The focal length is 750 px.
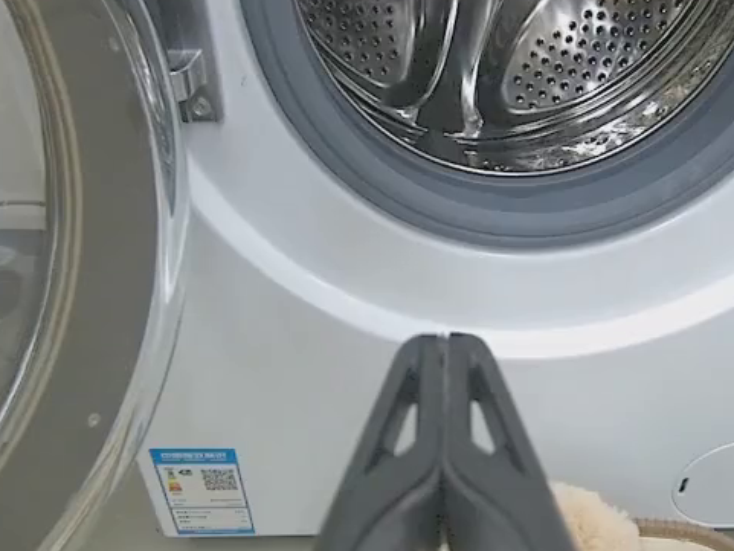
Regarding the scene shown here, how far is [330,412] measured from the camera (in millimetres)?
565

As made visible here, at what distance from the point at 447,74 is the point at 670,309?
0.416 m

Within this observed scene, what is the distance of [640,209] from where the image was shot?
0.471 meters

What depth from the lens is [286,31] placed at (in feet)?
1.421

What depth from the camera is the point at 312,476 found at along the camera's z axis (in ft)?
1.990

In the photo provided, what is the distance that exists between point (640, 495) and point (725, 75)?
1.123 feet

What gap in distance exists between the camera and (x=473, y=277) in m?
0.508

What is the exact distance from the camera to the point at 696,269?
48.8cm

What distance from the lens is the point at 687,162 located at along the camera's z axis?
0.451 meters

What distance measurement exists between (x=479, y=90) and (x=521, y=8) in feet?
0.325

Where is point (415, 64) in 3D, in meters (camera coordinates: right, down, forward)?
(0.051, -0.226, 0.810)

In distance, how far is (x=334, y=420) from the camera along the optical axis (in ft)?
1.865

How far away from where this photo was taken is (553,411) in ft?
1.798

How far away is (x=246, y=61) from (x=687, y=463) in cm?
44.4

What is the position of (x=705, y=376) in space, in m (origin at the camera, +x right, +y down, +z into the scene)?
(0.247, 0.074, 0.519)

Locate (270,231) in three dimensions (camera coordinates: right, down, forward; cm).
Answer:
(-6.4, -2.8, 50.4)

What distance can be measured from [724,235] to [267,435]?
0.366 meters
